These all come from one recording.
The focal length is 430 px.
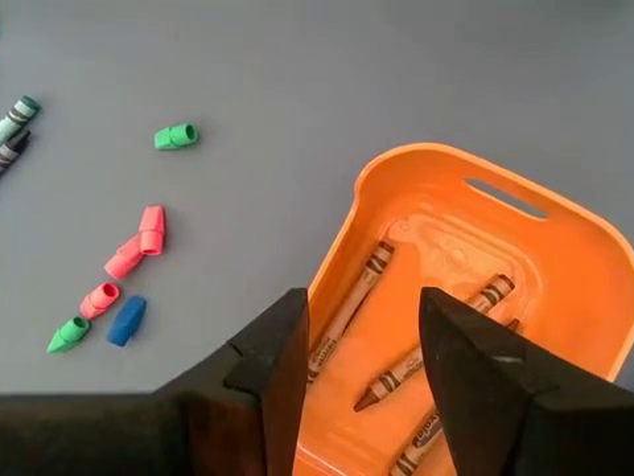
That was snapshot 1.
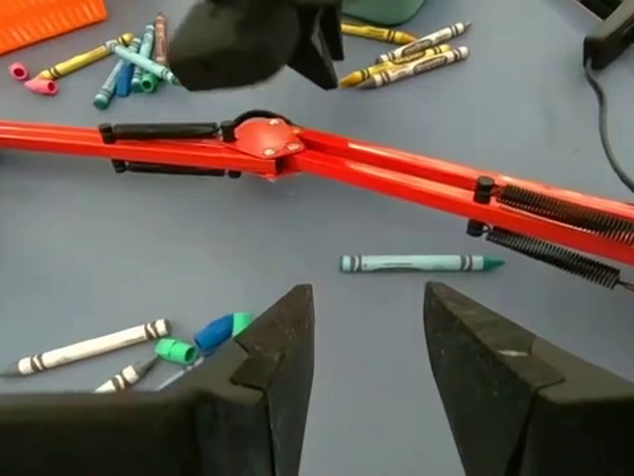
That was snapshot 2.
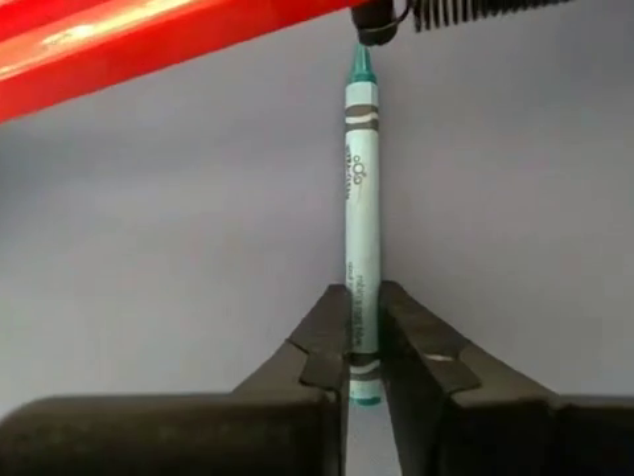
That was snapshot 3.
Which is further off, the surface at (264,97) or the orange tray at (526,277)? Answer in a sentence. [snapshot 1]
That's the surface at (264,97).
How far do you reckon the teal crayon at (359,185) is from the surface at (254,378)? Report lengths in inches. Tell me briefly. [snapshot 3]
2.1 in or so.
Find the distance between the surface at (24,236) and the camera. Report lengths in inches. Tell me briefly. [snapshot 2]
Looks like 10.9 in.
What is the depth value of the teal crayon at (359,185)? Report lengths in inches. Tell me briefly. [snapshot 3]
Depth: 4.0 in.
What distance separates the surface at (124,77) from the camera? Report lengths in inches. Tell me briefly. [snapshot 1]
Depth: 8.9 in.
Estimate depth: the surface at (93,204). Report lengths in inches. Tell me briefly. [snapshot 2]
11.2 in or so.
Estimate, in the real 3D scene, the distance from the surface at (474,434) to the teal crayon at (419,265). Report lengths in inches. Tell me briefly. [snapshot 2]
About 6.5 in apart.
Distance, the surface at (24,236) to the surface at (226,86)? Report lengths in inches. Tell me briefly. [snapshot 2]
Close to 7.0 in.
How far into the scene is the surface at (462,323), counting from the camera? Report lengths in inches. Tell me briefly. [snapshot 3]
Roughly 3.9 in from the viewpoint.
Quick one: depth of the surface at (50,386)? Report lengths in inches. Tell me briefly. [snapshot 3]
4.3 in, roughly.
